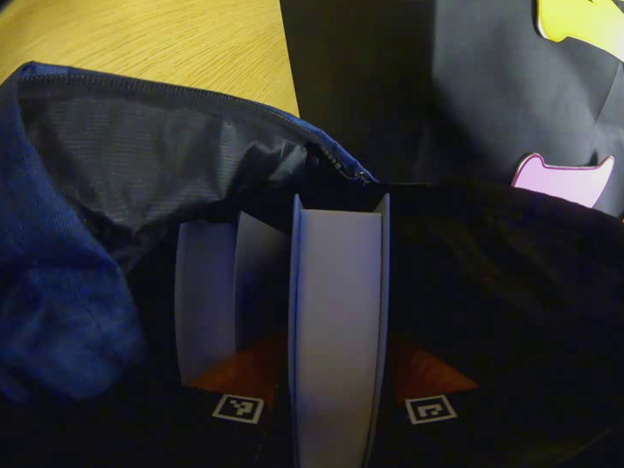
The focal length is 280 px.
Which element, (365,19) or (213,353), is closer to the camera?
(213,353)

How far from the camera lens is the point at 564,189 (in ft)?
1.21

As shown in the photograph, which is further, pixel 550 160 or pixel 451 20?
pixel 550 160

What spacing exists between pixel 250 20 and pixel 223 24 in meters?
0.06

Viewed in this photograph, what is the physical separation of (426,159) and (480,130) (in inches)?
4.27

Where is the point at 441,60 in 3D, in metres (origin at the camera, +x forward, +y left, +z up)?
(0.236, -0.151, 0.237)

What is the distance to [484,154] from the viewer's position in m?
0.35

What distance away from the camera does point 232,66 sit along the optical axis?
0.19 m

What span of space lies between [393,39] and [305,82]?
0.493 ft

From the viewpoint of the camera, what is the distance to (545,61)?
193mm

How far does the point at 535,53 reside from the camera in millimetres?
188

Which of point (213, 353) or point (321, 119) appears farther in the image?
point (321, 119)

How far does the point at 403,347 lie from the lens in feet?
0.37

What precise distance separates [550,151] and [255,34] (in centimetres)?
48.4

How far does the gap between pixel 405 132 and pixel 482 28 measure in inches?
8.77

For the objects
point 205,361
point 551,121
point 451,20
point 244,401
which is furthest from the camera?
point 551,121

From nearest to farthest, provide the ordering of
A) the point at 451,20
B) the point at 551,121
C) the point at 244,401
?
the point at 244,401 < the point at 451,20 < the point at 551,121

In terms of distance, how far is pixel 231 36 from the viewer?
16.6 cm

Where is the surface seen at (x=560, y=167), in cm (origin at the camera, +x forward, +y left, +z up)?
(33.1, -45.6, 12.9)

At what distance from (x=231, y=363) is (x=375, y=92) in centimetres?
38.2

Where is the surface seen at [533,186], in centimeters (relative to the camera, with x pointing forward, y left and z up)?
(37.9, -41.5, 9.2)

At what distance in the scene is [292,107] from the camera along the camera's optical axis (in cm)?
36.5

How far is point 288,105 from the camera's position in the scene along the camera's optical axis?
0.35 metres
